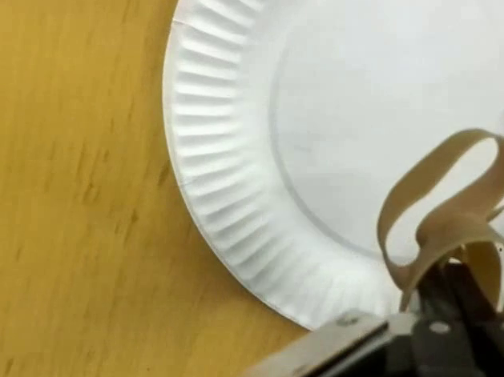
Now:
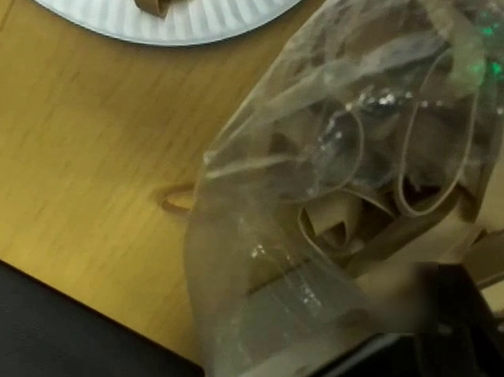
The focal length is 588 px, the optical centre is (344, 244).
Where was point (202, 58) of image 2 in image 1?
out of view
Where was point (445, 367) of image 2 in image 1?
on the gripper
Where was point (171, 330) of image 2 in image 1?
out of view
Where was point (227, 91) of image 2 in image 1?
out of view
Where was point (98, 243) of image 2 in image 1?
out of view
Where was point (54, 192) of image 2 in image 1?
out of view
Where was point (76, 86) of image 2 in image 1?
out of view
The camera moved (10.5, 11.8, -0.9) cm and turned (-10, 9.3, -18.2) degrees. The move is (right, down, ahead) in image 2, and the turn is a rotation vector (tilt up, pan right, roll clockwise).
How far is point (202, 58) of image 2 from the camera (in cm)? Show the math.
In image 1: out of view, so can't triangulate
Estimated depth ~ 32.8 cm
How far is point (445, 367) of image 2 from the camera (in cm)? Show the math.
In image 1: it moves with the camera, so can't triangulate
Estimated depth ~ 11.0 cm
